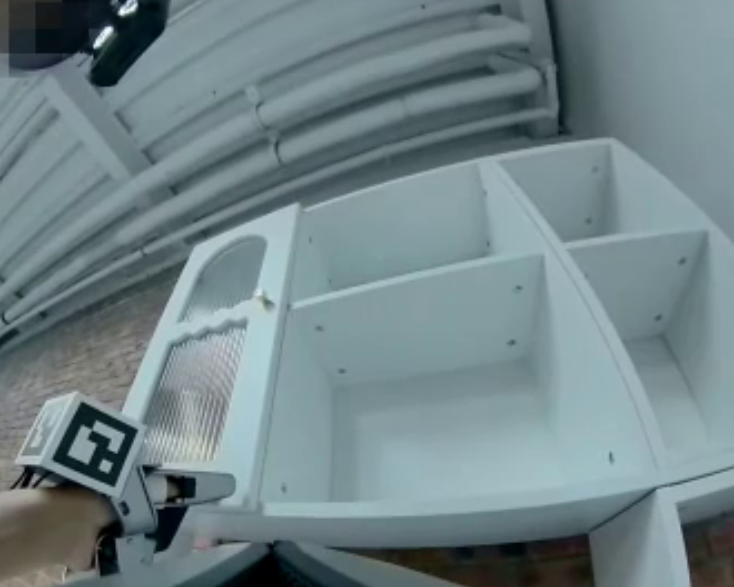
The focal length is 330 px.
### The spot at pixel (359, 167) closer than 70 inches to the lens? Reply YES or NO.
YES.

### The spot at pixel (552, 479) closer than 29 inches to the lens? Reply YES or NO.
YES.

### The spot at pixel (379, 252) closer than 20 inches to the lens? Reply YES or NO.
NO.

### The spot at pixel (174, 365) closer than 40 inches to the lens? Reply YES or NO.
YES.

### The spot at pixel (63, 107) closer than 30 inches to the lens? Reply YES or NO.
NO.

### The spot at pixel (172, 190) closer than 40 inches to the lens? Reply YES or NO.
NO.

